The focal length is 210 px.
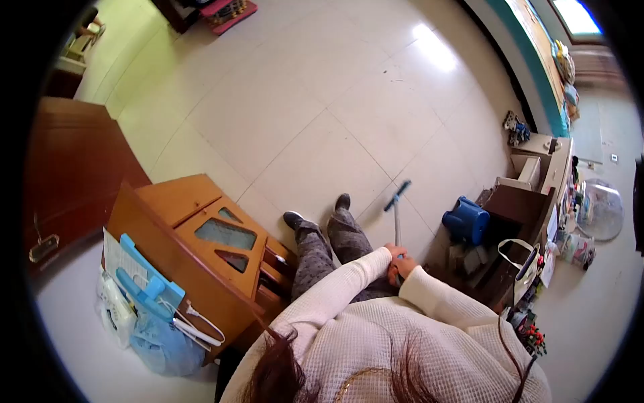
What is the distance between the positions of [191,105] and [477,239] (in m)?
2.026

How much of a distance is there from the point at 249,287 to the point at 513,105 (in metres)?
2.936

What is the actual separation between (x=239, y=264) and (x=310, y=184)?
24.71 inches

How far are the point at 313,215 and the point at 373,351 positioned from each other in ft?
3.386

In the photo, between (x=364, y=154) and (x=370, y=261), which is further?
(x=364, y=154)

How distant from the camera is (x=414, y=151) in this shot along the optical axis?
1253 mm

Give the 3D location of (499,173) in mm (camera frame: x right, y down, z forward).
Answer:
(1611, -324, 1566)

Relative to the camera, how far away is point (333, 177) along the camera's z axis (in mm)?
1168

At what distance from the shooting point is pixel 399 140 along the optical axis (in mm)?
1217

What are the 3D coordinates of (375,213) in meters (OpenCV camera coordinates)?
(0.234, 0.047, 1.255)

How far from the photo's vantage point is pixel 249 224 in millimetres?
965

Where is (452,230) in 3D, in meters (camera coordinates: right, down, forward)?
(0.861, 0.183, 1.370)

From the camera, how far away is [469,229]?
49.35 inches

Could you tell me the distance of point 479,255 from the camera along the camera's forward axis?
132.5cm

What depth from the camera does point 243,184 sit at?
3.411ft

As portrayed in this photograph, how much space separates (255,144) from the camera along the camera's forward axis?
0.995m

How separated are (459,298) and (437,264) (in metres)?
1.398

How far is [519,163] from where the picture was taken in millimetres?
1625

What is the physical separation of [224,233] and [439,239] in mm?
1503
